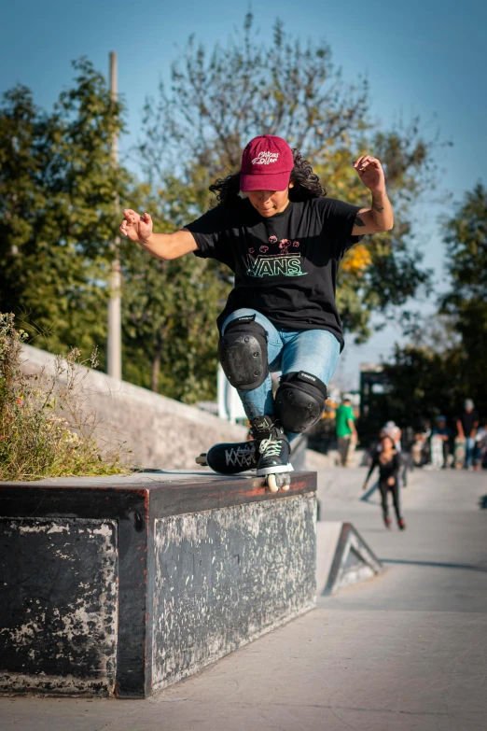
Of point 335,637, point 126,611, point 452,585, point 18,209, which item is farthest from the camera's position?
point 18,209

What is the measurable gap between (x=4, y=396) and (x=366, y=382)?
3421cm

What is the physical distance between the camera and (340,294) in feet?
77.5

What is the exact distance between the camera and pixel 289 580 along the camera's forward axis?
12.8 ft

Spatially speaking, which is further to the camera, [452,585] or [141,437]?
[141,437]

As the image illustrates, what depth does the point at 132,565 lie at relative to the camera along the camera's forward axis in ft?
8.32

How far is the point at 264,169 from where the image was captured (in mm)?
3732

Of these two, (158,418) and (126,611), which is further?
(158,418)

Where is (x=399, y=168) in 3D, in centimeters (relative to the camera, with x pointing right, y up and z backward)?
(513, 647, -2784)

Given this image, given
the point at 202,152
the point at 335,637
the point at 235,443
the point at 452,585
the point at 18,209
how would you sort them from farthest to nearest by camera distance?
the point at 202,152 > the point at 18,209 > the point at 452,585 > the point at 235,443 > the point at 335,637

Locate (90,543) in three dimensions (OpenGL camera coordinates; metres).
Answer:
(-0.46, -0.54, -2.56)

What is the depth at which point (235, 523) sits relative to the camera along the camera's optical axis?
10.7ft

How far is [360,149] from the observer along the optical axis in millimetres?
22203

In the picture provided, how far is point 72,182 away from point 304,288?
1202cm

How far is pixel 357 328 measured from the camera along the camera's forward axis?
2800 centimetres

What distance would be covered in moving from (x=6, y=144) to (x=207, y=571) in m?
13.4

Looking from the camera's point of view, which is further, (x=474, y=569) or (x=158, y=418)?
(x=158, y=418)

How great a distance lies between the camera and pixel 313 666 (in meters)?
2.91

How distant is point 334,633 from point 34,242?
12.5 meters

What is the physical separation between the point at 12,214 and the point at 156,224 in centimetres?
281

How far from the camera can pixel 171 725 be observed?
88.1 inches

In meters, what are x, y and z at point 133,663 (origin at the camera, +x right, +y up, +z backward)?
(-0.32, -0.88, -2.51)

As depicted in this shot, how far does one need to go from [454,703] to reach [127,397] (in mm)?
12880
